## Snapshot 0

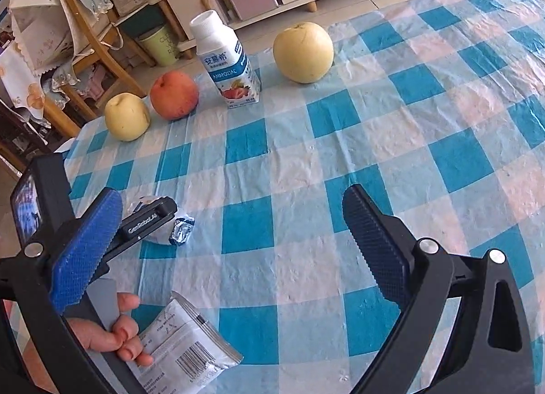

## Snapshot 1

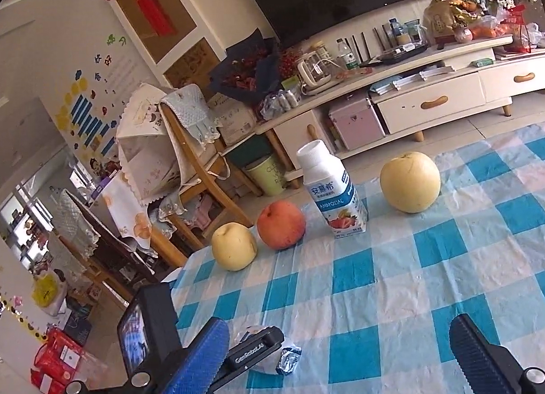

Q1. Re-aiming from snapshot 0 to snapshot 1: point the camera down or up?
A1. Up

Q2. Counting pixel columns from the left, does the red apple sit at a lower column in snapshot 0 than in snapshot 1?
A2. Yes

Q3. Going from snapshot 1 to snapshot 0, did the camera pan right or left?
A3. Right

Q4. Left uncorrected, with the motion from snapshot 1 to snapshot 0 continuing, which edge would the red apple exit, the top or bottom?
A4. Top

